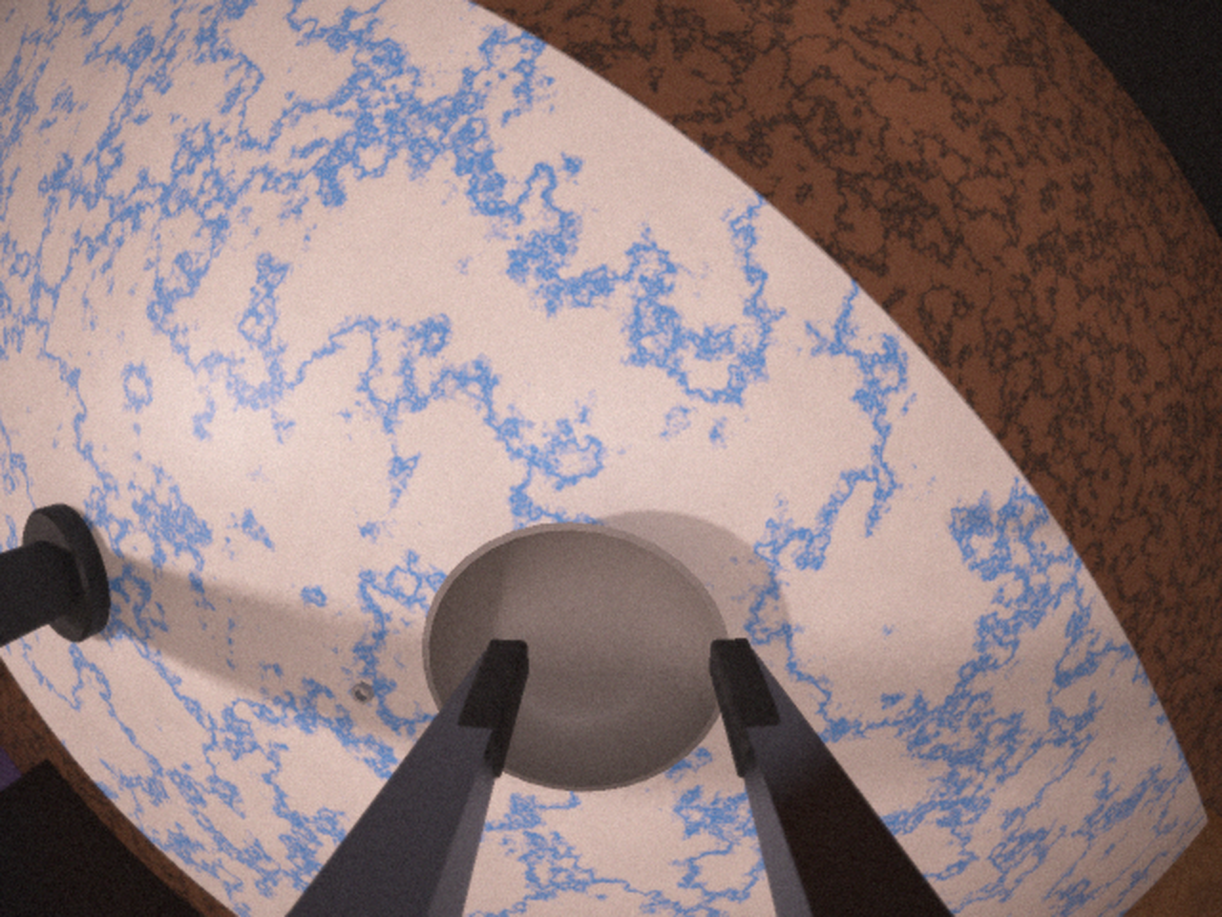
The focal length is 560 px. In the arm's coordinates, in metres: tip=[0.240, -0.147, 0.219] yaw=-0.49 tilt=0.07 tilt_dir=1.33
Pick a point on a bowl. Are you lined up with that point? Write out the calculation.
Bowl: at (585, 648)
Where the gripper would land: (623, 506)
Offset right in the image ~ -0.017 m
Offset up in the image ~ -0.061 m
Image right, in the arm's axes = (cos(yaw), sin(yaw)) = (cos(-0.49), sin(-0.49)) = (0.882, -0.471)
Image up, in the arm's axes = (-sin(yaw), cos(yaw)) = (0.471, 0.882)
Move = offset right * image right + offset up * image up = -0.017 * (0.882, -0.471) + (-0.061) * (0.471, 0.882) = (-0.044, -0.046) m
Target = tip + move = (0.240, -0.147) + (-0.044, -0.046) = (0.196, -0.193) m
Length of the move = sqrt((-0.044)**2 + (-0.046)**2) = 0.064 m
Lined up (within 0.02 m)? 0.064 >= 0.02, so no
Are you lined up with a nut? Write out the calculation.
Nut: at (359, 696)
Where the gripper would land: (623, 506)
Offset right in the image ~ -0.128 m
Offset up in the image ~ -0.096 m
Image right, in the arm's axes = (cos(yaw), sin(yaw)) = (cos(-0.49), sin(-0.49)) = (0.882, -0.471)
Image up, in the arm's axes = (-sin(yaw), cos(yaw)) = (0.471, 0.882)
Move = offset right * image right + offset up * image up = -0.128 * (0.882, -0.471) + (-0.096) * (0.471, 0.882) = (-0.158, -0.024) m
Target = tip + move = (0.240, -0.147) + (-0.158, -0.024) = (0.082, -0.171) m
Length of the move = sqrt((-0.158)**2 + (-0.024)**2) = 0.160 m
Lined up (within 0.02 m)? 0.160 >= 0.02, so no
